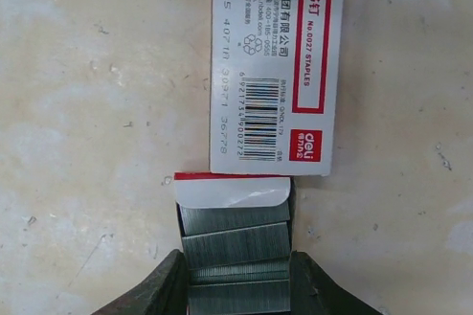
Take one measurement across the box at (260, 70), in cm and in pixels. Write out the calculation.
Real size ≈ 3.8 cm
Opposite edges: (212, 70), (337, 72)
Size in pixels = √((337 - 212)² + (72 - 70)²) = 125 px
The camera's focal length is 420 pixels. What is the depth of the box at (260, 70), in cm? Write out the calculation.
Depth = focal length · real size / size in pixels = 420 · 3.8 / 125 = 12.8 cm
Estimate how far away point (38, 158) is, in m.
0.141
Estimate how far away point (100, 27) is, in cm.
13.3
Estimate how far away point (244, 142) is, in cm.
13.0
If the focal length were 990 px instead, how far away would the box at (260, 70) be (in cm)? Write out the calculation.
Depth = focal length · real size / size in pixels = 990 · 3.8 / 125 = 30.1 cm
